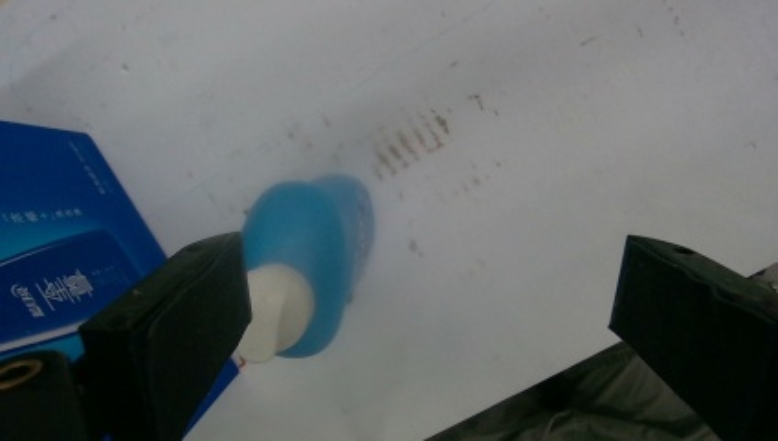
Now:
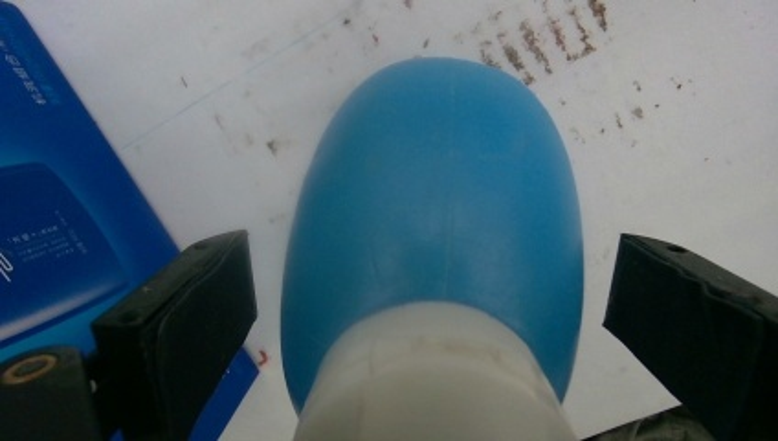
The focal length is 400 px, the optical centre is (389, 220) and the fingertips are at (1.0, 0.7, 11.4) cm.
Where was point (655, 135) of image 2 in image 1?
[489, 194]
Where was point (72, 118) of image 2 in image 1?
[119, 200]
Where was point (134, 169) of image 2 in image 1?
[156, 232]
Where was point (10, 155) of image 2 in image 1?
[85, 225]
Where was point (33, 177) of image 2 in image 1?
[99, 237]
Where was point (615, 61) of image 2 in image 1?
[457, 151]
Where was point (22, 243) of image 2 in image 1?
[96, 275]
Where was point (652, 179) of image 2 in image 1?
[492, 222]
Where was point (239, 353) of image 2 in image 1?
[229, 357]
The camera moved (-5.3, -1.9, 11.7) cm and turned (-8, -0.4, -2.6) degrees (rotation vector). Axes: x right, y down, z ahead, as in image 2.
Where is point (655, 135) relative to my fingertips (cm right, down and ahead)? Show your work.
Same point in image 1: (489, 194)
Lens distortion: small
Without the rotation = (489, 194) rotated by (8, 0.4, 2.6) degrees = (496, 142)
Disparity in x = 496 - 655 = -159 px
Pixels from centre = 496 - 389 = 107 px
Depth = (focal length · move right - pixels from centre · move ahead) / disparity = (400 · (-5.3) - 107 · 11.7) / (-159) = (-2120 - 1251.9) / (-159) = -3371.9 / (-159) = 21.2 cm
Right of the camera ≈ 14.3 cm
Down from the camera ≈ -4.6 cm
Offset = (right, down, depth) - fingertips = (14.3, -4.6, 21.2) - (1.0, 0.7, 11.4) = (13.3, -5.3, 9.8) cm
Would closing now pinch that exact spot? no
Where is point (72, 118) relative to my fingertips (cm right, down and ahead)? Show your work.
Same point in image 1: (119, 200)
Lens distortion: small
Without the rotation = (119, 200) rotated by (8, 0.4, 2.6) degrees = (120, 131)
Disparity in x = 120 - 72 = 48 px
Pixels from centre = 120 - 389 = -269 px
Depth = (focal length · move right - pixels from centre · move ahead) / disparity = (400 · (-5.3) - (-269) · 11.7) / 48 = (-2120 - (-3147.3)) / 48 = 1027.3 / 48 = 21.4 cm
Right of the camera ≈ -17.2 cm
Down from the camera ≈ -5.6 cm
Offset = (right, down, depth) - fingertips = (-17.2, -5.6, 21.4) - (1.0, 0.7, 11.4) = (-18.2, -6.3, 10.0) cm
Would closing now pinch that exact spot? no
